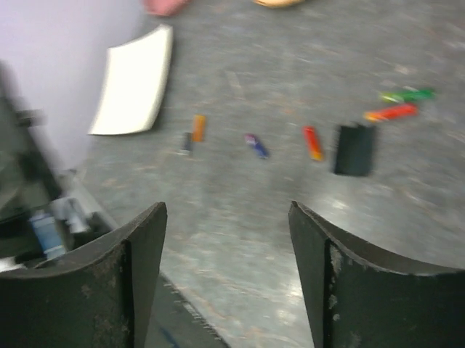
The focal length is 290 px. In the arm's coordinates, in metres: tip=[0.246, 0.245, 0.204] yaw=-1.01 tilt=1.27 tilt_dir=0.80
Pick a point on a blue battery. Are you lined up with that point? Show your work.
Blue battery: pixel (252, 141)
Going straight down, the gripper lands at: (340, 234)
Error right in the image ≈ -0.095 m
Error up in the image ≈ 0.127 m
Image right, in the arm's axes = (cos(yaw), sin(yaw)) = (cos(-1.01), sin(-1.01)) = (0.532, -0.847)
Image up, in the arm's axes = (-sin(yaw), cos(yaw)) = (0.847, 0.532)
Move = error right × image right + error up × image up = -0.095 × (0.532, -0.847) + 0.127 × (0.847, 0.532) = (0.057, 0.148) m
New position = tip + move = (0.246, 0.245) + (0.057, 0.148) = (0.303, 0.393) m
Distance to move = √(0.057² + 0.148²) = 0.159 m
Lined up (within 0.02 m)? 0.159 ≥ 0.02, so no
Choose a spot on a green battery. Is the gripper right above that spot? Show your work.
Green battery: pixel (407, 96)
Going straight down, the gripper lands at: (340, 234)
Error right in the image ≈ 0.085 m
Error up in the image ≈ 0.126 m
Image right, in the arm's axes = (cos(yaw), sin(yaw)) = (cos(-1.01), sin(-1.01)) = (0.532, -0.847)
Image up, in the arm's axes = (-sin(yaw), cos(yaw)) = (0.847, 0.532)
Move = error right × image right + error up × image up = 0.085 × (0.532, -0.847) + 0.126 × (0.847, 0.532) = (0.152, -0.005) m
New position = tip + move = (0.246, 0.245) + (0.152, -0.005) = (0.398, 0.240) m
Distance to move = √(0.152² + (-0.005)²) = 0.152 m
Lined up (within 0.02 m)? 0.152 ≥ 0.02, so no
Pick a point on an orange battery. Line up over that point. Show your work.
Orange battery: pixel (199, 119)
Going straight down, the gripper lands at: (340, 234)
Error right in the image ≈ -0.193 m
Error up in the image ≈ 0.192 m
Image right, in the arm's axes = (cos(yaw), sin(yaw)) = (cos(-1.01), sin(-1.01)) = (0.532, -0.847)
Image up, in the arm's axes = (-sin(yaw), cos(yaw)) = (0.847, 0.532)
Move = error right × image right + error up × image up = -0.193 × (0.532, -0.847) + 0.192 × (0.847, 0.532) = (0.060, 0.266) m
New position = tip + move = (0.246, 0.245) + (0.060, 0.266) = (0.306, 0.511) m
Distance to move = √(0.060² + 0.266²) = 0.273 m
Lined up to begin with (within 0.02 m)? 0.273 ≥ 0.02, so no
